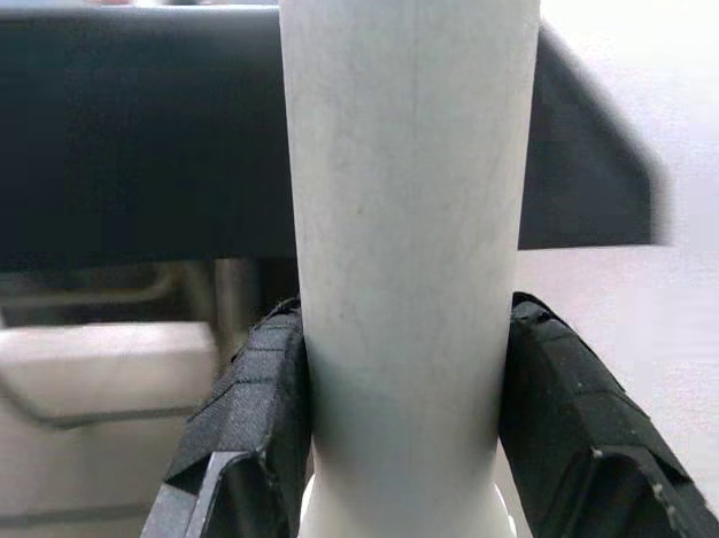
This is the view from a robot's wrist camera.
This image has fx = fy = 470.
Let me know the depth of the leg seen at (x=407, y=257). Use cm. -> 6.4 cm
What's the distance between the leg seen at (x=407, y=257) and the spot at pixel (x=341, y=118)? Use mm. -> 20 mm
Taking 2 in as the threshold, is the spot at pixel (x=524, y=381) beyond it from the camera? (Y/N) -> Y
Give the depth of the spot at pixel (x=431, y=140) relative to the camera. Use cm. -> 5.9 cm
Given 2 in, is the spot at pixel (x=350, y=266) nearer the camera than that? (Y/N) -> N
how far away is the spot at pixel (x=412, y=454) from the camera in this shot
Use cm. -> 7.6 cm
